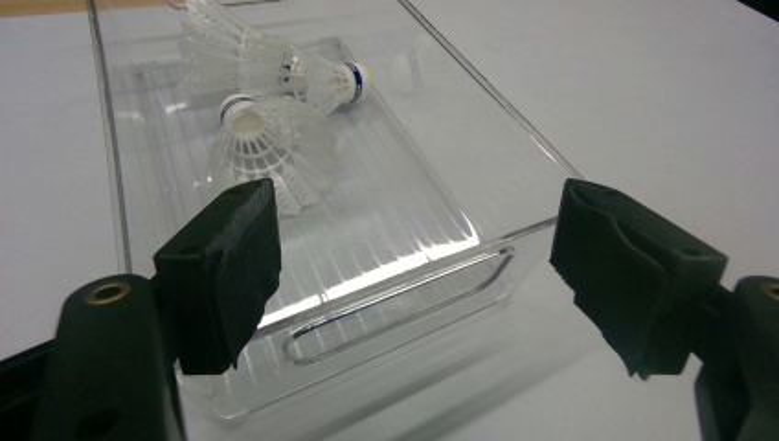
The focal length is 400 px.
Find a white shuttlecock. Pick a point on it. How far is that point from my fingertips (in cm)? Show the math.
Where the fingertips would meet: at (407, 203), depth ≈ 10.8 cm
White shuttlecock: at (274, 144), depth ≈ 22.4 cm
Ahead = object depth - fingertip depth = 22.4 - 10.8 = 11.6 cm
Right of the fingertips ≈ -6.9 cm
Down from the fingertips ≈ -3.8 cm
Distance = sqrt(ahead^2 + right^2 + down^2) = sqrt(11.6^2 + (-6.9)^2 + (-3.8)^2) = 14.0 cm
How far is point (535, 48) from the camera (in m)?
0.370
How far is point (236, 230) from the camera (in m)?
0.081
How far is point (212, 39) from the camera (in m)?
0.232
